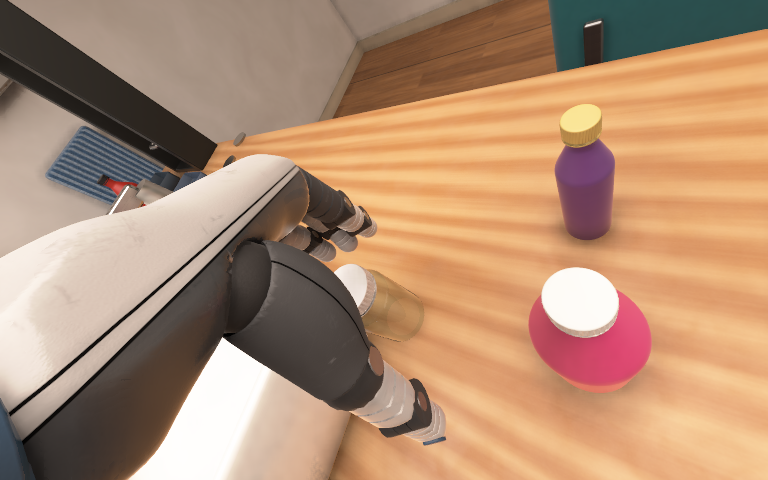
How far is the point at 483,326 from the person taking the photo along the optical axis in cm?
35.7

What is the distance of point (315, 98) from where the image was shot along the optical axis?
2.517 m

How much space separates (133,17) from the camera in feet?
5.197

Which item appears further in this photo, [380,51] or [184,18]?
[380,51]

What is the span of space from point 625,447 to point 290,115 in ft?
8.433

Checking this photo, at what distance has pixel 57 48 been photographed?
82.5 centimetres

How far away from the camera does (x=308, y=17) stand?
7.818ft

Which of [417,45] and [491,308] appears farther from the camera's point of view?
[417,45]

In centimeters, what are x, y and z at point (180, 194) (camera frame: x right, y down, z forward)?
(-6.6, -1.5, 9.8)

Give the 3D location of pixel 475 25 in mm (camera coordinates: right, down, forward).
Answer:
(640, -1501, 2107)

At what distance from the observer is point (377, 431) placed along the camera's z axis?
37.3 cm

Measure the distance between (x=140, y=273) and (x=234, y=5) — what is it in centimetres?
259.5

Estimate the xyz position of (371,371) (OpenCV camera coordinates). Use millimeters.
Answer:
(-5, 56, 128)

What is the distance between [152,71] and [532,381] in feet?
7.393

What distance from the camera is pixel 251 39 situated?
2.063 m

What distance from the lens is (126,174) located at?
61.82 inches

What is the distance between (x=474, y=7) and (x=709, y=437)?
2682 mm

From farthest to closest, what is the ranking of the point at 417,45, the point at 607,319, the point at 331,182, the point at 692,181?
the point at 417,45 → the point at 331,182 → the point at 692,181 → the point at 607,319

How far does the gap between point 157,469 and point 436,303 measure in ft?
1.894

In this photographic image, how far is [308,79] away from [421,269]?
8.228 feet

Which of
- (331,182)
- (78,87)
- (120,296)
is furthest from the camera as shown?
(78,87)

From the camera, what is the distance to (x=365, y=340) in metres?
0.128

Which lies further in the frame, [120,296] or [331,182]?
[331,182]
